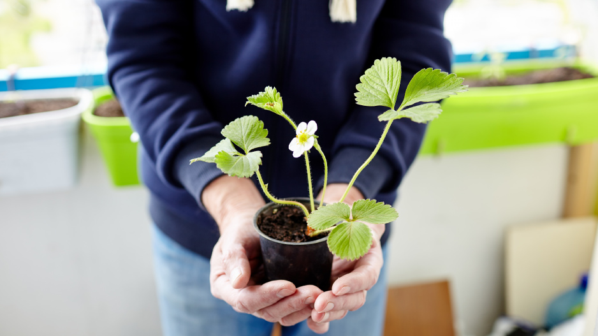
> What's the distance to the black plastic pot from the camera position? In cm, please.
Estimated at 59.4 cm.
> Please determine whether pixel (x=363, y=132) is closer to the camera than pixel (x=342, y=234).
No
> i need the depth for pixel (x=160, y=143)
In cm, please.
About 78.8 cm.
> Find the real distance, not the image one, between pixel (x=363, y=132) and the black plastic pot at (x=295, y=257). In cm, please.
Straight line: 24.5 cm.
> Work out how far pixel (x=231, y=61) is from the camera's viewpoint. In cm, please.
Estimated at 80.4 cm.
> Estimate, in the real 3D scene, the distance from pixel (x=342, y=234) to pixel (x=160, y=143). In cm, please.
My estimate is 35.0 cm.
